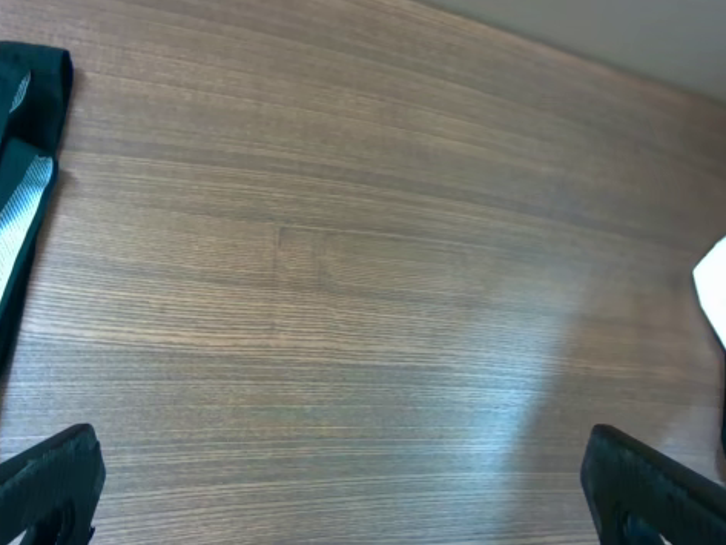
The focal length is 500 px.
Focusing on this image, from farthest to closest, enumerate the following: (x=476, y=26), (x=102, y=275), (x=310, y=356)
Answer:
(x=476, y=26) → (x=310, y=356) → (x=102, y=275)

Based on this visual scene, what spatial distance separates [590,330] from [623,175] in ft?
0.664

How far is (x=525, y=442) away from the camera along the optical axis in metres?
0.406

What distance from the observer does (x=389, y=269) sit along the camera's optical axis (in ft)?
1.333

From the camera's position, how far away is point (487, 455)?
0.389 metres

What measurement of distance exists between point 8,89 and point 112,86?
0.262ft

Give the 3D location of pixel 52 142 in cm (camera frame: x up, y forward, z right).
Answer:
(8.8, 32.6, -20.9)

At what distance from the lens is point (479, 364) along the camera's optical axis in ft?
1.352

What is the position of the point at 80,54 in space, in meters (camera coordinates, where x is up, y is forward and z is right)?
(0.162, 0.361, -0.210)

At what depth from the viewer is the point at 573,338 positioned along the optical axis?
46.0 centimetres

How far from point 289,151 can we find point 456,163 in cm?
16.2

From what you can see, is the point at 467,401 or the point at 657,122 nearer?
the point at 467,401

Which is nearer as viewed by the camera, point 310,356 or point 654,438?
point 310,356

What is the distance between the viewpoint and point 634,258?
52.6 centimetres

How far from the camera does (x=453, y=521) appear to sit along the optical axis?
14.26 inches

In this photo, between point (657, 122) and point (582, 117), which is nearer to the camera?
point (582, 117)

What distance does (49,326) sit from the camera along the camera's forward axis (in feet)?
0.983

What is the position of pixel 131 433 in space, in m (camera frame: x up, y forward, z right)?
(-0.099, 0.299, -0.142)

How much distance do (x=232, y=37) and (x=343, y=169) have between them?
0.147 metres

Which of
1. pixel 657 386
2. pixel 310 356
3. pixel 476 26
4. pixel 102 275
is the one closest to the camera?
pixel 102 275

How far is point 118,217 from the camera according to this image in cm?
33.6

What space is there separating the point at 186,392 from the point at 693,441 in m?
0.464

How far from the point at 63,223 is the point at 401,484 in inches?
11.53
